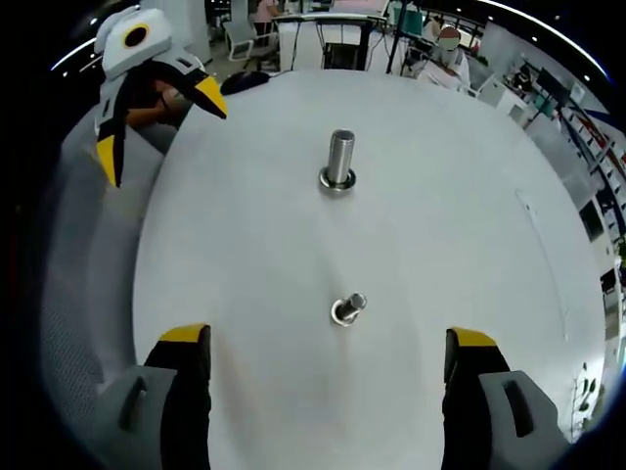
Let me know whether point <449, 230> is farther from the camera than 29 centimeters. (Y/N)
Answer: N
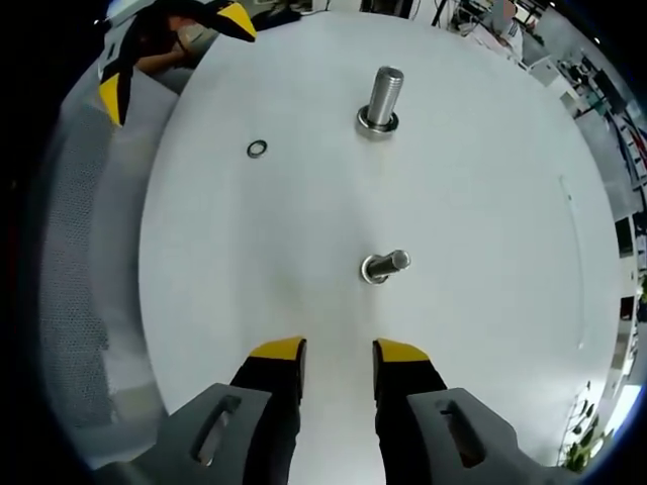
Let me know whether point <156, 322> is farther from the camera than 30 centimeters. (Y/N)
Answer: N
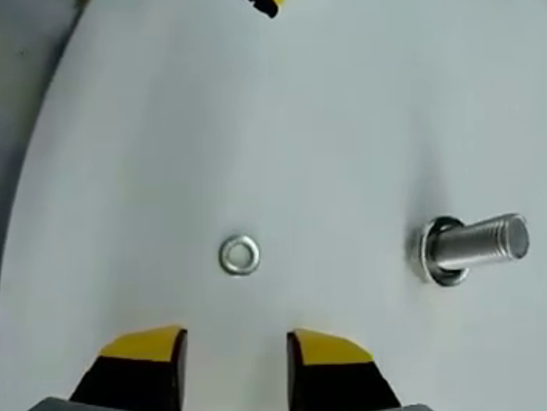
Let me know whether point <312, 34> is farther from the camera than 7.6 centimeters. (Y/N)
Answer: Y
